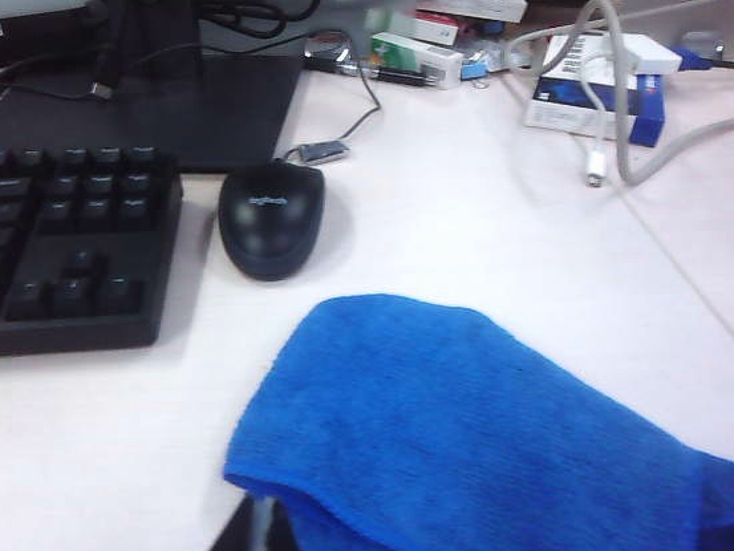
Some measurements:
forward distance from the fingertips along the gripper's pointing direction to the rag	0.098m
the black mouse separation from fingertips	0.233m
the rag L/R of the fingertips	right
